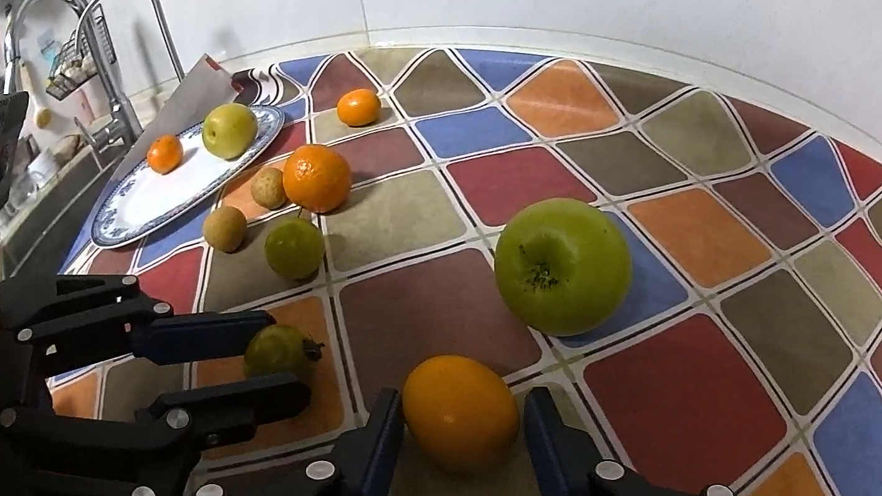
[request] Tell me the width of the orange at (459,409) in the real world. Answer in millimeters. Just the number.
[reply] 31
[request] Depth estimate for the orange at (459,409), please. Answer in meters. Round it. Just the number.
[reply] 0.10
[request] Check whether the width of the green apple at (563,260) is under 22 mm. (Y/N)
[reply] N
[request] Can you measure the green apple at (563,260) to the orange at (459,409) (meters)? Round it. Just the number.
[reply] 0.06
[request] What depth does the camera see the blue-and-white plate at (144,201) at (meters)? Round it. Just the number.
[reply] 0.26
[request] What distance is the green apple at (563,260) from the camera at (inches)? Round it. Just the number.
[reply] 5
